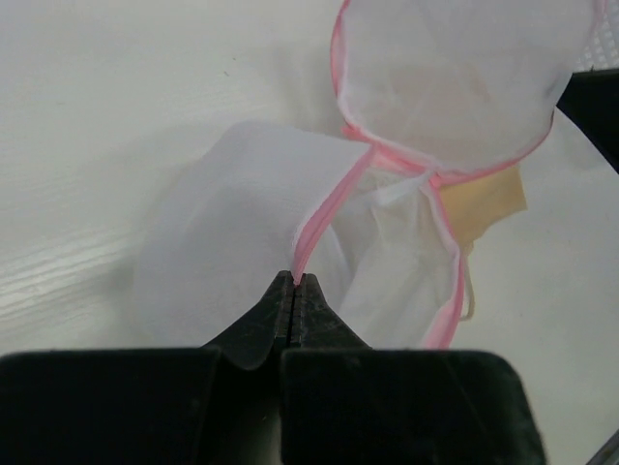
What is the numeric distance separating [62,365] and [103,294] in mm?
229

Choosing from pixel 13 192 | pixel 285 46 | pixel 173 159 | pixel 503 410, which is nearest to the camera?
pixel 503 410

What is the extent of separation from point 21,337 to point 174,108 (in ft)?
0.555

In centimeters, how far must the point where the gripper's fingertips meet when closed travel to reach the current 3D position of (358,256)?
13.4

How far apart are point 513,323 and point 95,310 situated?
1.250 feet

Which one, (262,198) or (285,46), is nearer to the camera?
(262,198)

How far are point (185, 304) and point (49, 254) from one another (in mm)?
84

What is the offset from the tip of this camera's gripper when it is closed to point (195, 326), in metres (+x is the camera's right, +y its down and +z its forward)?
(-0.070, 0.042, 0.098)

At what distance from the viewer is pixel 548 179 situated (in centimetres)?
44.2

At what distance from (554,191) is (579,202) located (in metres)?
0.051

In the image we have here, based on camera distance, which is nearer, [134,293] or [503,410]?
[503,410]

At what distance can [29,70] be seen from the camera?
0.226 metres

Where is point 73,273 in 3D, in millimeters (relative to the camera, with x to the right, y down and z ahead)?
(-145, 22, 227)

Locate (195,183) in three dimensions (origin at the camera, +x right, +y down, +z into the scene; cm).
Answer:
(-8.0, -3.8, 26.1)

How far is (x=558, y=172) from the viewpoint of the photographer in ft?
1.481

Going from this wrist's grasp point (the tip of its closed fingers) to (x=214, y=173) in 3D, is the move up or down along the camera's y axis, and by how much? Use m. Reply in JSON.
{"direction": "up", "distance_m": 0.061}

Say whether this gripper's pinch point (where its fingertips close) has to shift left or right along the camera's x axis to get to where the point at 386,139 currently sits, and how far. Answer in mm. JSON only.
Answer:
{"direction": "right", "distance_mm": 55}

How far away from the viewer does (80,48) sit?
239 mm

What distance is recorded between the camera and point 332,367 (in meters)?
0.032

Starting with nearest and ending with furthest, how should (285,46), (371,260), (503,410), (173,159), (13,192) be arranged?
(503,410) < (13,192) < (173,159) < (371,260) < (285,46)

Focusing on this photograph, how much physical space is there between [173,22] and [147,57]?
0.034 meters

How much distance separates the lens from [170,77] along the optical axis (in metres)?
0.262

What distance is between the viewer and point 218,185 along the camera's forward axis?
262mm

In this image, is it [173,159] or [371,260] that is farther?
[371,260]

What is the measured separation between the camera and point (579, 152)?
1.558ft

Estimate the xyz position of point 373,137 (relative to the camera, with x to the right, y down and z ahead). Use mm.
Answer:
(41, -67, 252)

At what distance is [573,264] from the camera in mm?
448
